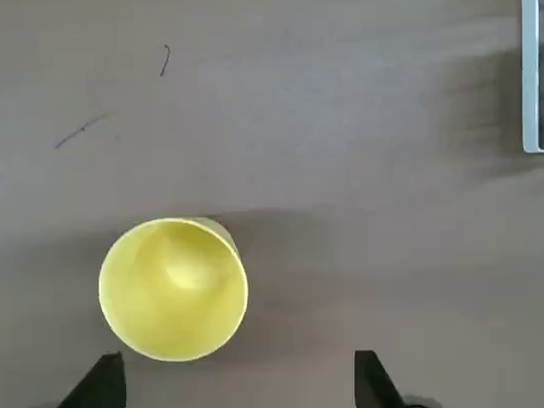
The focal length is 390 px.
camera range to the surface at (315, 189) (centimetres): 27.7
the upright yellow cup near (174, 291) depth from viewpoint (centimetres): 26.4
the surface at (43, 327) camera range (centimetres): 28.1
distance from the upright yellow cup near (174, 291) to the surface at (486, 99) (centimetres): 25.3
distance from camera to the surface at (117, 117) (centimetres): 26.8
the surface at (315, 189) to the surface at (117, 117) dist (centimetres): 14.5
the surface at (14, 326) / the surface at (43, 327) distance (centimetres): 2.2
